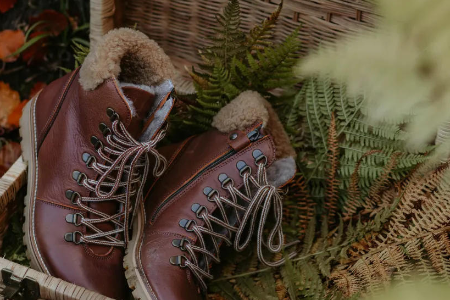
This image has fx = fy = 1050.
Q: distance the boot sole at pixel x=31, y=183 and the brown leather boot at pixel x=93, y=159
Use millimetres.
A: Approx. 85 mm
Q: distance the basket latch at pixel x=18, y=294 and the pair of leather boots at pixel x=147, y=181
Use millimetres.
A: Approx. 213 mm
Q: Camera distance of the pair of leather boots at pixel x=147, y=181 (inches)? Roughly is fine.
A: Approx. 45 in
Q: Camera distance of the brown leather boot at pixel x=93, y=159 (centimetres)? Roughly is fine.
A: Approx. 107 cm
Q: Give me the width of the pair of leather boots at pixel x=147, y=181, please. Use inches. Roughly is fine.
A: Approx. 10 in
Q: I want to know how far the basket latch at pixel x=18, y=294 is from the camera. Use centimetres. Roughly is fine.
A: Approx. 100 cm
